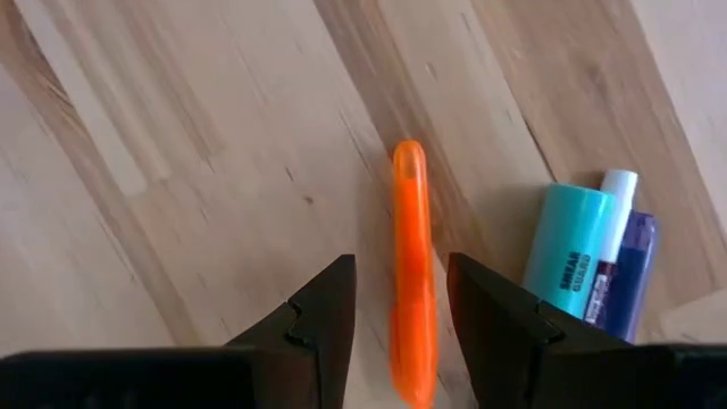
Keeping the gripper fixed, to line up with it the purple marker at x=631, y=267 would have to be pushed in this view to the left.
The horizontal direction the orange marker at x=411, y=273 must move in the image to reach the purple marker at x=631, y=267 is right.
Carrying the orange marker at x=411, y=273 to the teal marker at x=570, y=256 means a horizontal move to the right in the frame.
